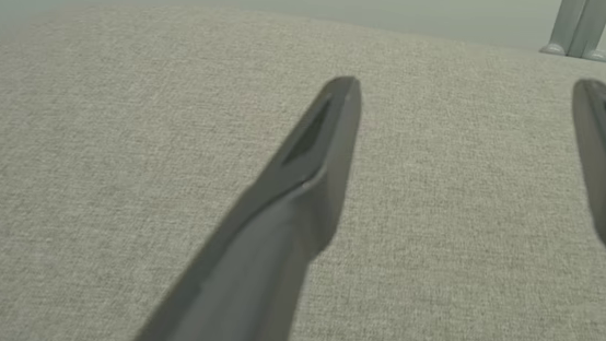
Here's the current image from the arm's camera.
The spot at pixel <464, 339> and the spot at pixel <393, 73>: distance? Answer in cm. Return JSON. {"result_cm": 20.3}
The spot at pixel <436, 154> and the spot at pixel <228, 309>: distance? Answer in cm. Return JSON. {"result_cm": 25.1}
The spot at pixel <83, 254> and the spot at pixel <115, 133>: distance? Answer in cm. Return JSON. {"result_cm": 8.2}
